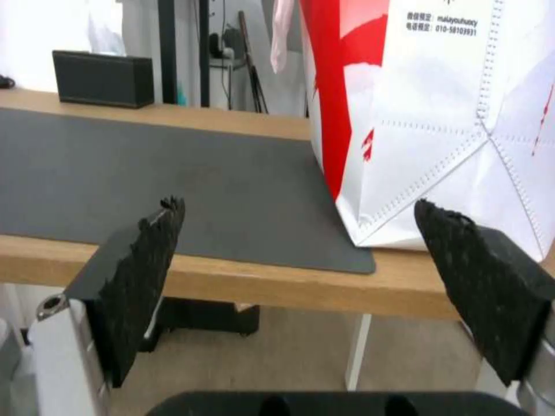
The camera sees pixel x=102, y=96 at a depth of 73.0 cm.
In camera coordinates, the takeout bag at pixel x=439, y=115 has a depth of 24.8 cm.
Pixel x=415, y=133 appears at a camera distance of 25.3 cm.
